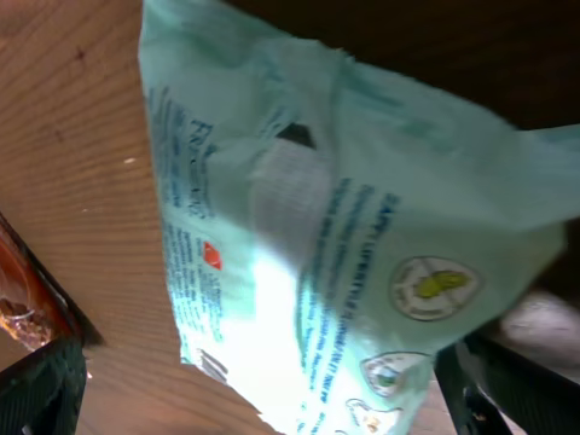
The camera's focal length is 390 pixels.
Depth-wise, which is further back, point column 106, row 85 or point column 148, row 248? point column 148, row 248
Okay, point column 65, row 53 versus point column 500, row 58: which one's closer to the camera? point column 500, row 58
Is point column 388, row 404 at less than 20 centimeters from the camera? Yes.
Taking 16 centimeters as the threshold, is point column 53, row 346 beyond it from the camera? No.
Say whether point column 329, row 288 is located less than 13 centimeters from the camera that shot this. Yes.
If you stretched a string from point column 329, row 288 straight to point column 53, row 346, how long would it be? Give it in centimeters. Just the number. 5.9
